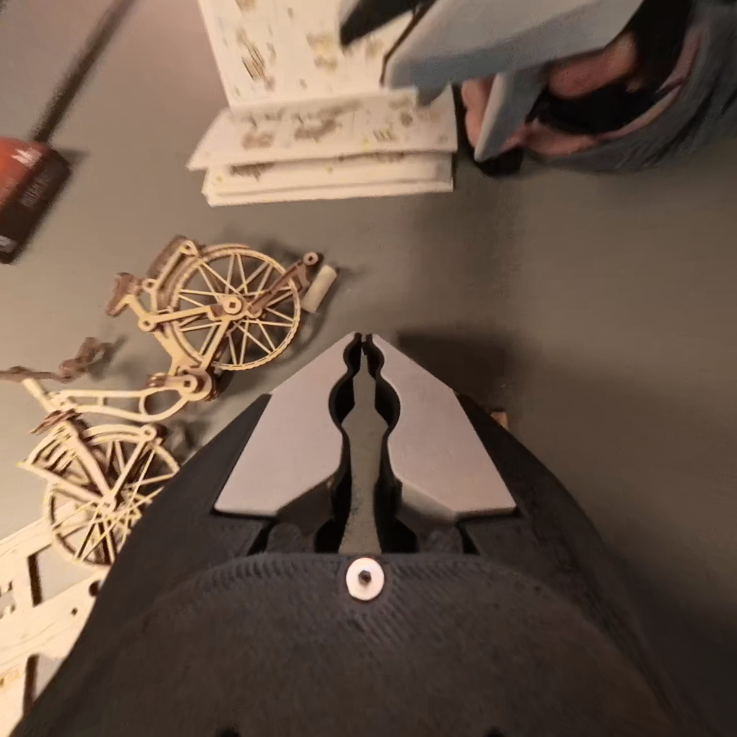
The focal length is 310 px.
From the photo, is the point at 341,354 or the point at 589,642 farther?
the point at 341,354

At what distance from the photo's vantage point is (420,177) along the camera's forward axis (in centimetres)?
18.7

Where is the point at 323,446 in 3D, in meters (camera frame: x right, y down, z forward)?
(-0.011, 0.020, 0.079)

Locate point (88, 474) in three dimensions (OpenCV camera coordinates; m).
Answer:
(-0.138, 0.052, 0.152)

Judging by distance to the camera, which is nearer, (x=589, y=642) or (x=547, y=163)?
(x=589, y=642)

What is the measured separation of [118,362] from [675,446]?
11.63 inches

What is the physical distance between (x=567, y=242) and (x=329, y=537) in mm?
199

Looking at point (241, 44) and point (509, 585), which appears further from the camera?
point (241, 44)

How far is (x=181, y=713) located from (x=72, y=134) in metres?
0.388

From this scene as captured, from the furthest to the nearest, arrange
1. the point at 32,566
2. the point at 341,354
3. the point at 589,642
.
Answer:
the point at 32,566 > the point at 341,354 > the point at 589,642

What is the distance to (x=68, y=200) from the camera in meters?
0.233

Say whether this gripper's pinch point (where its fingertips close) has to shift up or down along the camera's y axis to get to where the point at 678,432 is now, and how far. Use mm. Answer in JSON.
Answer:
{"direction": "down", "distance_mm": 44}

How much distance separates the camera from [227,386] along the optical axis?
174mm

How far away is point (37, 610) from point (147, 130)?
319mm

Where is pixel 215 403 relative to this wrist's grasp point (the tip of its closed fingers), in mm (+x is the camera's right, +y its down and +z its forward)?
(-86, 35, 20)

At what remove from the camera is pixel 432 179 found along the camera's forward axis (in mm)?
189

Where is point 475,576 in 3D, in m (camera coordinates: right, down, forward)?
(0.017, 0.034, 0.051)

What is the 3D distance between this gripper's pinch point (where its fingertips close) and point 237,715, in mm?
129

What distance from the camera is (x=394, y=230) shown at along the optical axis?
0.190m

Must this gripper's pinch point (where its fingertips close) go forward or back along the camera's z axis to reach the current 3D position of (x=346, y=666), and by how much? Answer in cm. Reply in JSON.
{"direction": "back", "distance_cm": 11.1}

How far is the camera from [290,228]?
0.200 metres

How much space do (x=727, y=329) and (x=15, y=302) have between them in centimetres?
41.9

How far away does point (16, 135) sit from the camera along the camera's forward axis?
264 mm

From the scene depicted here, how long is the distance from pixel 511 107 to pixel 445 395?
9.5cm

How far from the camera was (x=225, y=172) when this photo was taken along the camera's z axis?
0.210 m

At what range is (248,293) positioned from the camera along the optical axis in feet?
0.543

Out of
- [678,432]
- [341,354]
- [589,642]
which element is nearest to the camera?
[589,642]
